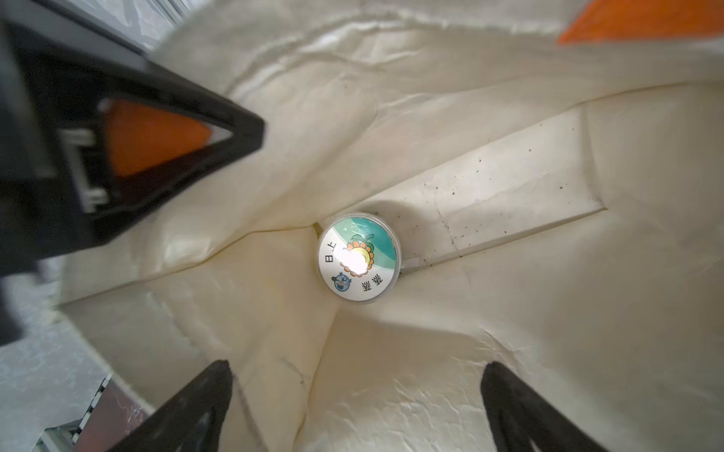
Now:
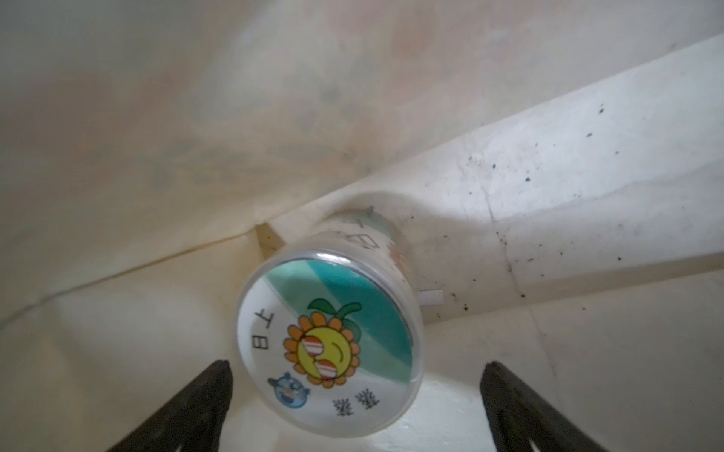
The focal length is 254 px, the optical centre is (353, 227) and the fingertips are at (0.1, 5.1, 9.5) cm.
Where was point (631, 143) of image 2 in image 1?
[495, 174]
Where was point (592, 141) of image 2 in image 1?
[479, 174]
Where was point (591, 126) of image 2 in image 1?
[477, 167]
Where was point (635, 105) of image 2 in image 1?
[494, 157]
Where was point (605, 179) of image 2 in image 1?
[487, 191]
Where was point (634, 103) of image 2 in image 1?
[493, 157]
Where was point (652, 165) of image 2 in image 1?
[505, 184]
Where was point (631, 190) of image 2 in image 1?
[499, 196]
